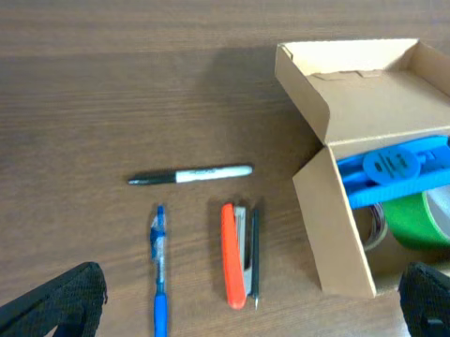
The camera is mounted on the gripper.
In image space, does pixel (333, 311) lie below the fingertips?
yes
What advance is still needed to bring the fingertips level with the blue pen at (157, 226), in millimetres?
approximately 187 mm
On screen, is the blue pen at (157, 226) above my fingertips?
yes
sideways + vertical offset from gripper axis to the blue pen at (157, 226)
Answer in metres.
left by 0.101 m; down by 0.120 m
